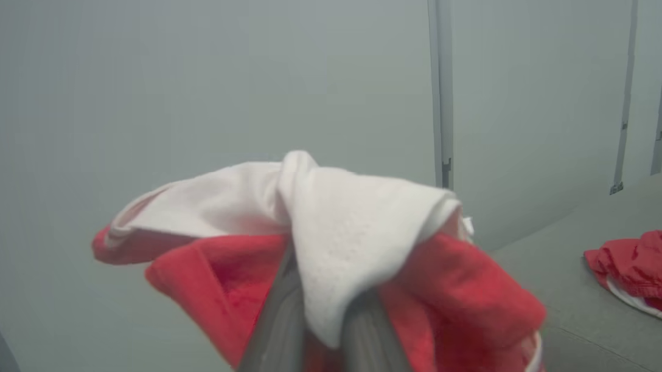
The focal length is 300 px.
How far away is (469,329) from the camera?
0.077m

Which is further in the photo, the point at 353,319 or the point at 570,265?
the point at 570,265

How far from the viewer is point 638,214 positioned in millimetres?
610

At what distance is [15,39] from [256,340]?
0.595 meters

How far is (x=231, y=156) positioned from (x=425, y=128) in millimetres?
492

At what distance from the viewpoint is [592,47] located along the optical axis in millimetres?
1052

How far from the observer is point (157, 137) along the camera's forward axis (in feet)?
1.630

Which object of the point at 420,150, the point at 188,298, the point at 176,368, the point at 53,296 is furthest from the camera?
the point at 420,150

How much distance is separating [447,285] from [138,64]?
563 mm

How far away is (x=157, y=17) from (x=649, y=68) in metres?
1.684

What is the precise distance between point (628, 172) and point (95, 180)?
188.4 cm

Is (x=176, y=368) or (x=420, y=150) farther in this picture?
(x=420, y=150)

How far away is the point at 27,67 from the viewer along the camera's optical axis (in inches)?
15.99

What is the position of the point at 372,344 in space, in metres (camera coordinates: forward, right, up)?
(0.058, 0.009, -0.032)

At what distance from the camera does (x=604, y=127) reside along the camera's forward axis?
3.898ft

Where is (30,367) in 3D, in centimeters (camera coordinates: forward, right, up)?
(43.9, -50.7, -30.4)

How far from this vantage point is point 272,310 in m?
0.065

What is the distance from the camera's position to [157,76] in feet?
1.596

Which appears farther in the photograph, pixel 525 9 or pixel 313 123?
pixel 525 9

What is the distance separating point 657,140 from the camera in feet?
3.955

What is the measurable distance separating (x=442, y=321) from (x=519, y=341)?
0.067 feet

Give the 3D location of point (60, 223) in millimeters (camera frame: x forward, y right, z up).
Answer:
(444, -427, -59)

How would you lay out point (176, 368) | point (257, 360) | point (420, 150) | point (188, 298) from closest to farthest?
point (257, 360)
point (188, 298)
point (176, 368)
point (420, 150)
